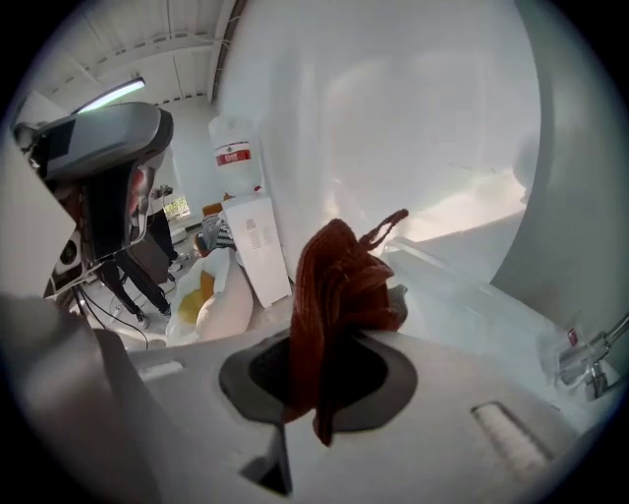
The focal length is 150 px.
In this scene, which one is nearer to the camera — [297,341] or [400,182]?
[297,341]

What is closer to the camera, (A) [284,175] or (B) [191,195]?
(A) [284,175]

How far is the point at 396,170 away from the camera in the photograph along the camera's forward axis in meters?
0.284

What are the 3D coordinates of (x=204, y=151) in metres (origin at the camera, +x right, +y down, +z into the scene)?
(-2.329, -2.005, 2.358)

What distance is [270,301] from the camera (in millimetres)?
1164

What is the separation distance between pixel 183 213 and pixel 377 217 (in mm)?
4037

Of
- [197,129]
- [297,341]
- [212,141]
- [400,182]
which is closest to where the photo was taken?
[297,341]

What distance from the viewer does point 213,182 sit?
8.967ft

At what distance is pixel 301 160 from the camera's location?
0.551m

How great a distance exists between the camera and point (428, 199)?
0.252 metres

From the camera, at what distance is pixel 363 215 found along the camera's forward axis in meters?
0.412

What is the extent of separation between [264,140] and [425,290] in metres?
1.025

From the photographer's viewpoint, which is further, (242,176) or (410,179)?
(242,176)

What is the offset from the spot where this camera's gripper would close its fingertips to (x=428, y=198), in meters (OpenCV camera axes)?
(0.235, -0.150, 0.143)

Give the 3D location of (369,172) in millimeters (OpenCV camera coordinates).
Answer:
(135, -188, 342)

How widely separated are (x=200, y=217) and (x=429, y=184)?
156.07 inches

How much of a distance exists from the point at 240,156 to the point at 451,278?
1.002 meters

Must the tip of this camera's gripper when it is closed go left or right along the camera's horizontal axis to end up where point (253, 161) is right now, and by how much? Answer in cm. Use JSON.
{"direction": "left", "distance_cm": 35.6}

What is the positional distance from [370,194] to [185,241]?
3411 mm

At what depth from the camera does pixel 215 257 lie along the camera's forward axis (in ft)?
3.451

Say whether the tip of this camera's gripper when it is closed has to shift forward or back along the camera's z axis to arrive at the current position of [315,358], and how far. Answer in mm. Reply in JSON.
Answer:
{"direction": "back", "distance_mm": 35}

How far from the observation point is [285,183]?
2.389 ft

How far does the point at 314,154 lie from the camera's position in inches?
18.63

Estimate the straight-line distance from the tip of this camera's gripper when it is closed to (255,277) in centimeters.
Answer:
99.6

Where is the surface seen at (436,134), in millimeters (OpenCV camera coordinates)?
(221, -205, 185)

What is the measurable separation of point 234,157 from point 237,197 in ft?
0.803

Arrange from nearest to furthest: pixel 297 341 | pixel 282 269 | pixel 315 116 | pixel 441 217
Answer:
pixel 297 341
pixel 441 217
pixel 315 116
pixel 282 269
